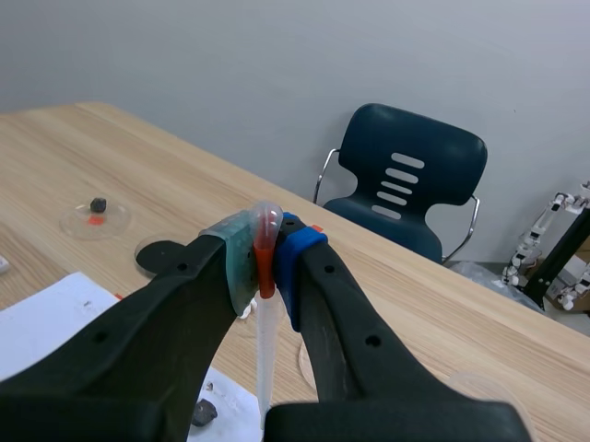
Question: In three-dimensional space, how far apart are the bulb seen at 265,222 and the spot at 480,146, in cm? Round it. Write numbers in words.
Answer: One hundred fifteen centimetres

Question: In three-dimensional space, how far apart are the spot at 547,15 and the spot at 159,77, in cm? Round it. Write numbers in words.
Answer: One hundred twenty-three centimetres

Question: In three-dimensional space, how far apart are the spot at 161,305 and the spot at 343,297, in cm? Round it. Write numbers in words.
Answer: Four centimetres

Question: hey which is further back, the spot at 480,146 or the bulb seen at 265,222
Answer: The spot at 480,146

